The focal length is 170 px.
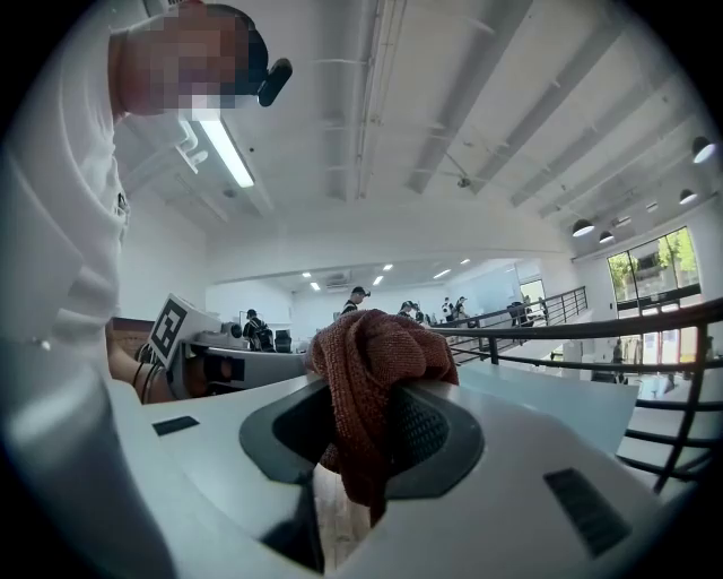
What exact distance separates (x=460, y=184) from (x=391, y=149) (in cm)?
113.0

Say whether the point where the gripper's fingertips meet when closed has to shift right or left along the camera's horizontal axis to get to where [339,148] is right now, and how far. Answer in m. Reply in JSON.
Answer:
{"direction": "left", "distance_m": 0.323}

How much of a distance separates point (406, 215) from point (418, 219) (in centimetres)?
25.0

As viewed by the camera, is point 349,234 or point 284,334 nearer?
point 349,234

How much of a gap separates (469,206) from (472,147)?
1.72m

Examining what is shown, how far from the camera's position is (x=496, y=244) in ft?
10.22

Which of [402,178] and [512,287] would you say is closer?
[402,178]

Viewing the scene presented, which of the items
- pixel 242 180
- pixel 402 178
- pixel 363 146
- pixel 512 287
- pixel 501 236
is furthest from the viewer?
pixel 512 287

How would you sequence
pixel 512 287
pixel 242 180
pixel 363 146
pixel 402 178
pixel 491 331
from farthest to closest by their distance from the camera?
pixel 512 287 → pixel 402 178 → pixel 363 146 → pixel 242 180 → pixel 491 331

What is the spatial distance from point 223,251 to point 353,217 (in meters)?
2.35

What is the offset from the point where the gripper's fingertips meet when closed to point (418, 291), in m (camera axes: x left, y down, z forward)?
(-2.070, 0.049, 6.157)

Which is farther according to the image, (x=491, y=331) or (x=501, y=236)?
(x=501, y=236)

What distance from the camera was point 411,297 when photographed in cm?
618.7

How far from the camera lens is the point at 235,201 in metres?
2.28

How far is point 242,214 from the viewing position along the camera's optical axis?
8.409 feet

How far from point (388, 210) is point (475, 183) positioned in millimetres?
2172

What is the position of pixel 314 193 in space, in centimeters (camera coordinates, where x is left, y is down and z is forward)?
(85.0, -163.0, 265.8)

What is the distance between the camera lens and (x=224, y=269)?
7.792 feet

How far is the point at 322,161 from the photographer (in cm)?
205.9

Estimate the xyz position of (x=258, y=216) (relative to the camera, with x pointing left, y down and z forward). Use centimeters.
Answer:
(186.9, -127.2, 259.9)

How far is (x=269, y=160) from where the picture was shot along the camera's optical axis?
1.78 m

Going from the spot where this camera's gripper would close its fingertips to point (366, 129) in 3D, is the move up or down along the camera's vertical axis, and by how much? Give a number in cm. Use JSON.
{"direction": "up", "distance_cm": 189.3}

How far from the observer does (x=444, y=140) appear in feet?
6.21

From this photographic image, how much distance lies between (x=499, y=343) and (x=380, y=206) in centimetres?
371.6

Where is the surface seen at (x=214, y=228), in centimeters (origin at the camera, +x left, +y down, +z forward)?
(276.6, -109.9, 245.0)

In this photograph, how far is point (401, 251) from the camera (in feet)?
9.24

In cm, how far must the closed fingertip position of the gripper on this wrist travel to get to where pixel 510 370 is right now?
137.2
